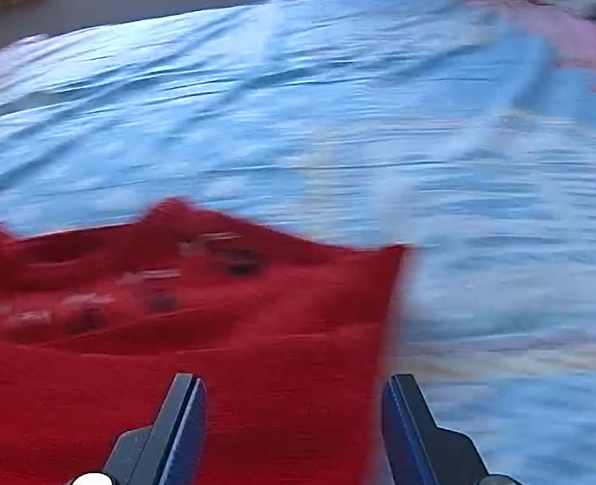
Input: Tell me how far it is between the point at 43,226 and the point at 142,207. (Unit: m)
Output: 0.080
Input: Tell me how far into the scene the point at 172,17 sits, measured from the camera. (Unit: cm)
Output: 116.8
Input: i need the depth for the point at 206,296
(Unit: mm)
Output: 257
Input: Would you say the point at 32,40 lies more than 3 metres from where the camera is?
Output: nope
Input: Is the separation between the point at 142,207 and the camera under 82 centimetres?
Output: yep
